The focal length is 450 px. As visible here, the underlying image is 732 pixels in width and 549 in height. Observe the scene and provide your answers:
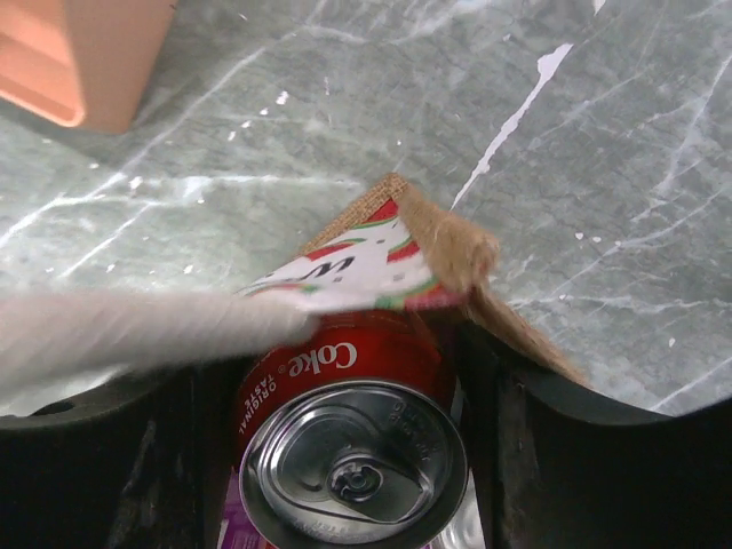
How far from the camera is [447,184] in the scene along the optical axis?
0.770ft

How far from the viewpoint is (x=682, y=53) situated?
0.761 feet

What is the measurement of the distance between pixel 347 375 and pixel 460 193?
0.159m

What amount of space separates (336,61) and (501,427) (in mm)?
186

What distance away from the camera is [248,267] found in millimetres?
233

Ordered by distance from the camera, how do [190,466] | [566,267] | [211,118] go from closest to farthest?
[190,466]
[211,118]
[566,267]

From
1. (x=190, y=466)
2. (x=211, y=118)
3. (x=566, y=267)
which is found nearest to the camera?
(x=190, y=466)

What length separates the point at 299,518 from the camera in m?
0.101

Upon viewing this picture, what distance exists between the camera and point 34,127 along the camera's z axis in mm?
209

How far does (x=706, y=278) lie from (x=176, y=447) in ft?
0.971

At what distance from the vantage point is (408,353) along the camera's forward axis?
0.108 metres

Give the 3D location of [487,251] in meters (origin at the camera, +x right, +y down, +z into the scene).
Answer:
(0.024, -0.004, 0.095)

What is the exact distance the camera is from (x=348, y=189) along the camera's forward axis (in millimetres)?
230

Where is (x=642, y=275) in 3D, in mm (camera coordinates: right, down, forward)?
(155, 2, 258)

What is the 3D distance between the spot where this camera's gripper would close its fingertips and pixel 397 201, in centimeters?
8.7

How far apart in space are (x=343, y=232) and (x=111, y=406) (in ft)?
0.507

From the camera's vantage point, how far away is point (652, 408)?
0.916 feet

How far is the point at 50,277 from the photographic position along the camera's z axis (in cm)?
22.4

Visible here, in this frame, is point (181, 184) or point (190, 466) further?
point (181, 184)

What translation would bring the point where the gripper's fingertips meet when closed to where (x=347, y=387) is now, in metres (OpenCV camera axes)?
(-0.003, 0.009, -0.050)

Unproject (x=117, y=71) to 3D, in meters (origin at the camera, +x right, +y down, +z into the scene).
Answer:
(-0.104, -0.081, 0.180)

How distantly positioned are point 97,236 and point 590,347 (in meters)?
0.276

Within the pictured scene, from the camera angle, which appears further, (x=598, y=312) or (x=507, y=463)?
(x=598, y=312)

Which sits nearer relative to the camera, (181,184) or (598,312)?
(181,184)

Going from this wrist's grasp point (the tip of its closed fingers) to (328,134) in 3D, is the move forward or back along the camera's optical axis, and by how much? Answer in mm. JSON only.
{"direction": "forward", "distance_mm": 73}

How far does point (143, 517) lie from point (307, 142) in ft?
0.601

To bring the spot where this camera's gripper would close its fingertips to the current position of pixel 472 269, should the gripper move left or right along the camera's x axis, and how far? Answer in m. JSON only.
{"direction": "right", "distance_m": 0.024}
